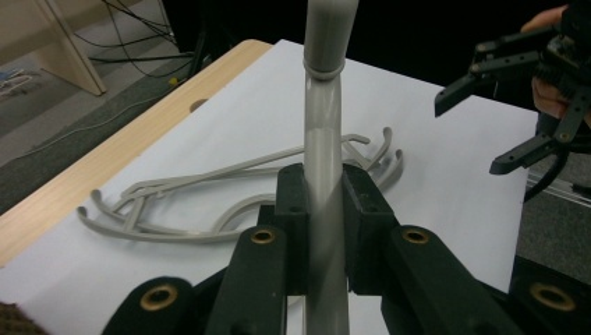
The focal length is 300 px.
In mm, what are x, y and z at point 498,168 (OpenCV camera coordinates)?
(152, 1, 223)

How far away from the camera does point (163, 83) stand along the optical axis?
1622 mm

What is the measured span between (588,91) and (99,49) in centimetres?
225.5

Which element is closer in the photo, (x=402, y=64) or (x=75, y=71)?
(x=402, y=64)

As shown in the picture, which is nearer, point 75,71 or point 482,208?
point 482,208

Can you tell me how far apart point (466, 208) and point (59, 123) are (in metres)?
1.72

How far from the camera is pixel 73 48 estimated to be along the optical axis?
136.2cm

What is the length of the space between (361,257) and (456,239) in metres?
0.34

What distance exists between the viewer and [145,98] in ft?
5.07

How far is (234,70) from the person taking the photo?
0.61 metres

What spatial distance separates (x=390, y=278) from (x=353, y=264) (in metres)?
0.01

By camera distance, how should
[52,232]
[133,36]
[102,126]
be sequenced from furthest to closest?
[133,36]
[102,126]
[52,232]

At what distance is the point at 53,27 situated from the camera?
1275mm

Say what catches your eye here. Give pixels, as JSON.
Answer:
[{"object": "lifted hanger", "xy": [321, 140]}]

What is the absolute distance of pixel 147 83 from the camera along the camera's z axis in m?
1.62

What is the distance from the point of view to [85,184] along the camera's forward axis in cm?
43.3

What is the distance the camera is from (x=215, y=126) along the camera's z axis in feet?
1.58

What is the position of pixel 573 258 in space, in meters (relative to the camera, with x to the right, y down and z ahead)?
(0.813, 0.268, 0.871)
